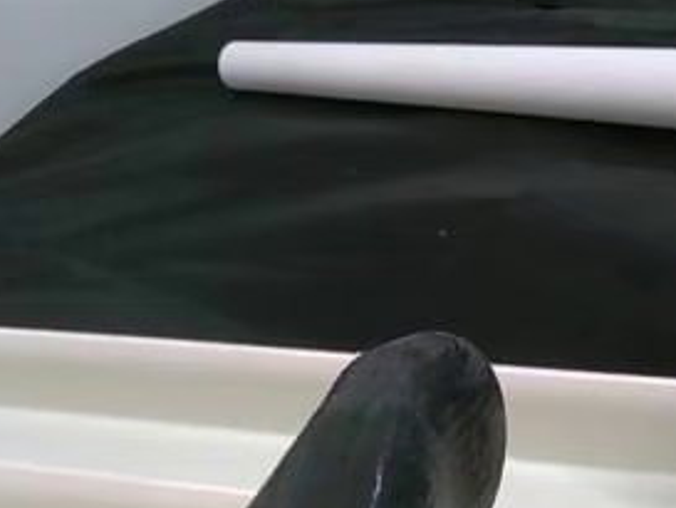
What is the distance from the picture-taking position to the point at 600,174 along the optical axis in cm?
40.5

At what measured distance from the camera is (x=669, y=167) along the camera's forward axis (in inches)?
15.57

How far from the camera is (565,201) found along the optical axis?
391mm

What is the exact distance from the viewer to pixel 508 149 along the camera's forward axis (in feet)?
1.48

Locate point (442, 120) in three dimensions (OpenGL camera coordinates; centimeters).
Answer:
(5.1, 6.5, -49.6)

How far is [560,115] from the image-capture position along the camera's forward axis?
440 mm

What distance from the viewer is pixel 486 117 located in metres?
0.48

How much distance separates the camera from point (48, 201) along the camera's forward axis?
0.52 m

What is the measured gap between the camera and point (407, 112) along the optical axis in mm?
513

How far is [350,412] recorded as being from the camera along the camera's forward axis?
0.254ft
